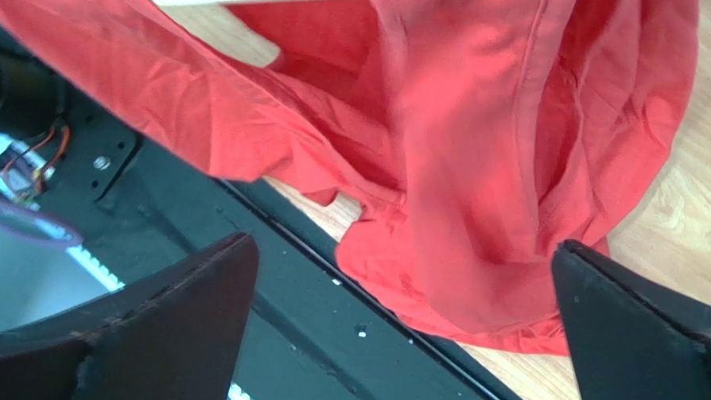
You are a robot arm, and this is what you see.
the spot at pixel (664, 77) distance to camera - 30 cm
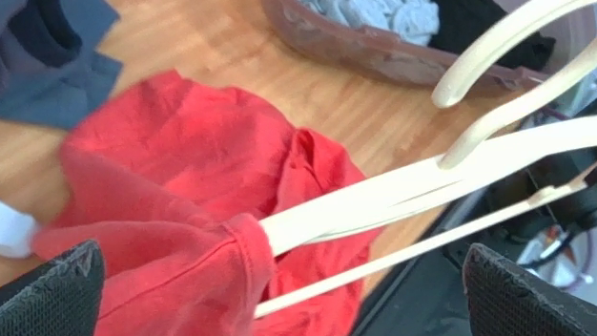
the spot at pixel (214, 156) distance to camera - 50 cm
